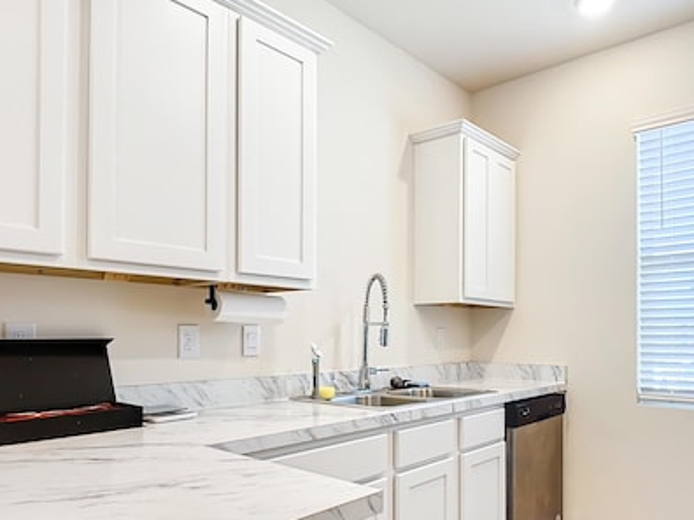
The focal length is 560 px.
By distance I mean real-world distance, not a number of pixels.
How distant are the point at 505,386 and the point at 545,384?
24 cm

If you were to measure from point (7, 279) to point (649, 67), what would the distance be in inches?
119

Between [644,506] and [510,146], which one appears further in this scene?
[510,146]

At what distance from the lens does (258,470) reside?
117 centimetres

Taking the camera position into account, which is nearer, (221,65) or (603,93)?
(221,65)

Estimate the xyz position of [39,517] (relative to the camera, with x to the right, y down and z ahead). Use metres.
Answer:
(-0.48, 0.41, 0.89)

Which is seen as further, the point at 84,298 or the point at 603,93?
the point at 603,93

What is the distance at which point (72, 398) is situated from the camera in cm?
171

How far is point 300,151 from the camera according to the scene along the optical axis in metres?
2.13

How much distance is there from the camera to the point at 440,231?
9.86ft

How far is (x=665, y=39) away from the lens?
2852 mm

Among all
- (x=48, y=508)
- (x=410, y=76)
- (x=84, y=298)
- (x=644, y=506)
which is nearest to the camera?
(x=48, y=508)

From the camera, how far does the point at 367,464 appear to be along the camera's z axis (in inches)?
71.7

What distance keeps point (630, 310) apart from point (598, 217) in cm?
54

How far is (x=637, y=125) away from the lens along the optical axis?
9.48 ft

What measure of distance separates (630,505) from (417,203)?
1.97 m

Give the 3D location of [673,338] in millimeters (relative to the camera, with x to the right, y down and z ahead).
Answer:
(1663, 400, 2671)

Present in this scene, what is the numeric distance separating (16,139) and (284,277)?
888 mm

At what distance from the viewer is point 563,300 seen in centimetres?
309

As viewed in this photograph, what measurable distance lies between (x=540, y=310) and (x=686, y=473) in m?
1.13

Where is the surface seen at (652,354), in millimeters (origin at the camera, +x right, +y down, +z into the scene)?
(1590, 491, 2731)

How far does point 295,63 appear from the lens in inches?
84.5

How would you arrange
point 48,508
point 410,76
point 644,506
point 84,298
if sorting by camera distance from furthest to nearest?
point 410,76 > point 644,506 > point 84,298 > point 48,508
